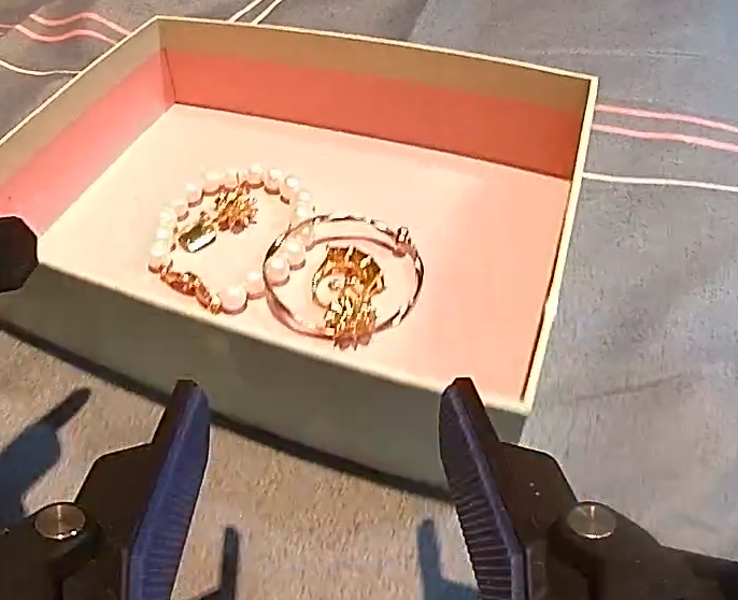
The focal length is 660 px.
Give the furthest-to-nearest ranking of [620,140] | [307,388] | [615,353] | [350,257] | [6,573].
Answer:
[620,140]
[350,257]
[615,353]
[307,388]
[6,573]

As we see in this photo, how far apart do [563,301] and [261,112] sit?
0.533ft

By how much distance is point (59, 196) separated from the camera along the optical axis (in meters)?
0.250

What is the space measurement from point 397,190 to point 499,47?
0.122m

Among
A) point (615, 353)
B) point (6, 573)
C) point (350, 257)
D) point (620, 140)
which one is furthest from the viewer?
point (620, 140)

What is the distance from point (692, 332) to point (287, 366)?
13.4 centimetres

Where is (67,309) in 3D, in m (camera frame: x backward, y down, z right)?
(-0.183, 0.004, -0.089)

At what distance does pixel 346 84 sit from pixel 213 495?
0.175 metres

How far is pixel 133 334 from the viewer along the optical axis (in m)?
0.177

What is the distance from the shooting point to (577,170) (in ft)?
0.620

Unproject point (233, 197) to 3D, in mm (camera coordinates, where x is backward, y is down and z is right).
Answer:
(-260, -41, -54)

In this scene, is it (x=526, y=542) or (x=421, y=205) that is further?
(x=421, y=205)

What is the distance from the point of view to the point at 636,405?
7.32 inches

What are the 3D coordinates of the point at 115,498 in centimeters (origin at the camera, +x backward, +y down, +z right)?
(-8.0, 2.7, -3.3)

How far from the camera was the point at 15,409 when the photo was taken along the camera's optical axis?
0.629 ft

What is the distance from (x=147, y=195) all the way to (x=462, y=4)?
0.209 meters

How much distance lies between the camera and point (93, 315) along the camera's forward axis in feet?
0.587

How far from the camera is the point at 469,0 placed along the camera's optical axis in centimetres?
35.1

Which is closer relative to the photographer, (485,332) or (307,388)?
(307,388)

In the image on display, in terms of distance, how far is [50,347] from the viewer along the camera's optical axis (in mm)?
209

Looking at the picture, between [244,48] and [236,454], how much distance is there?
17.7cm

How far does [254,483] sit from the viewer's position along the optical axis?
178 millimetres
